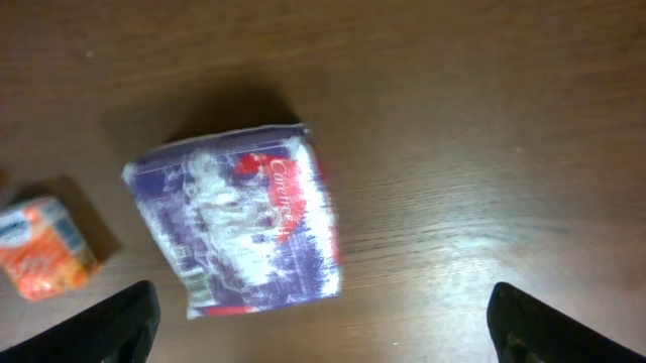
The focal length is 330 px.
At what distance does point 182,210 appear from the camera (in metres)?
0.214

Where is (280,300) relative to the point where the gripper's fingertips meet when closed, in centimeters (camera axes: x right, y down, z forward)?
(-2.9, 5.4, 14.5)

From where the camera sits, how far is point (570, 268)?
290 mm

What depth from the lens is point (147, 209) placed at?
21.5cm

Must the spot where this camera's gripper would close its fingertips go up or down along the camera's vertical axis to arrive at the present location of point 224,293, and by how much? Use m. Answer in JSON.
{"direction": "down", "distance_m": 0.047}

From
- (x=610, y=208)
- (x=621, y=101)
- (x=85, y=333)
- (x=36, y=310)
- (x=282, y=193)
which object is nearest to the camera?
(x=85, y=333)

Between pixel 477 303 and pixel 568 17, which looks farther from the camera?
pixel 477 303

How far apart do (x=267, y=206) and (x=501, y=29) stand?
0.202 metres

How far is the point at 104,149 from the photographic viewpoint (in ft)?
0.842

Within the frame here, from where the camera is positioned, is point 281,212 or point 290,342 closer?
point 281,212

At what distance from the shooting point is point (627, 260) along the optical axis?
0.942 ft

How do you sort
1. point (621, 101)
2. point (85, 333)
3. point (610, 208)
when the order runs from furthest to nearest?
point (610, 208)
point (621, 101)
point (85, 333)

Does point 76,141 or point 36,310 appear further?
point 36,310

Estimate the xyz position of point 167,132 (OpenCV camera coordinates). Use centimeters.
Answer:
(-11.8, -3.7, 25.2)

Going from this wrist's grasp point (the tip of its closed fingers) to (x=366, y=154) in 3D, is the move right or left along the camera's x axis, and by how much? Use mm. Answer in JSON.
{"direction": "right", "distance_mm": 37}

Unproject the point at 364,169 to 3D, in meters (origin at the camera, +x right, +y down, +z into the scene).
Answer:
(0.036, -0.008, 0.261)

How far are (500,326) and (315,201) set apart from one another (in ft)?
0.460

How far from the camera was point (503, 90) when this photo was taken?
24.0 cm

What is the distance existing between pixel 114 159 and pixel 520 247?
1.139 ft

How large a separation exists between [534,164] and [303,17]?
21.0 centimetres

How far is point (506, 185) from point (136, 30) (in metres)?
0.302

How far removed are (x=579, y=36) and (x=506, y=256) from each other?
0.179m

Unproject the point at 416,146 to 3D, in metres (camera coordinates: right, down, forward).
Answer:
(0.075, -0.026, 0.254)

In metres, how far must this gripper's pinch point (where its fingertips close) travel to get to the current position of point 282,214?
0.124

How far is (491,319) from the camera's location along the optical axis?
0.093 m

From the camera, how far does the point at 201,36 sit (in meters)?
0.229

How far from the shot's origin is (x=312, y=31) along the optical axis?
0.747 feet
